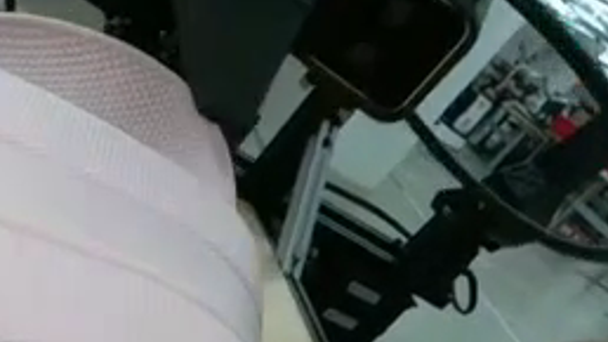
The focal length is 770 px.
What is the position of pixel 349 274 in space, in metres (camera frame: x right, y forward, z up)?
(0.049, 0.877, -0.118)

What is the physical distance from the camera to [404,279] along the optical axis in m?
0.904

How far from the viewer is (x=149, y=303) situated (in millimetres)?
83

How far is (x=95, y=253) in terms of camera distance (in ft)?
0.278

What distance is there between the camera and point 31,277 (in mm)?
75

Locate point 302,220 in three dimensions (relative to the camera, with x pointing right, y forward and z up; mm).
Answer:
(-3, 691, -45)

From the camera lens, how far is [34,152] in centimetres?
9.4

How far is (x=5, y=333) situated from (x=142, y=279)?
2.1 centimetres

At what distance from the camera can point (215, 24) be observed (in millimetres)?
178

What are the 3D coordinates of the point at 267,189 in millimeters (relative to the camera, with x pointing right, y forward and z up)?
(-35, 698, -18)

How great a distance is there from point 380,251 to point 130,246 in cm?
81.1

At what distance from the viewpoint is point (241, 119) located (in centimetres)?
17.2

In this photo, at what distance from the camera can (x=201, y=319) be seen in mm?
87

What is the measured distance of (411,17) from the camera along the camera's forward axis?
0.253m
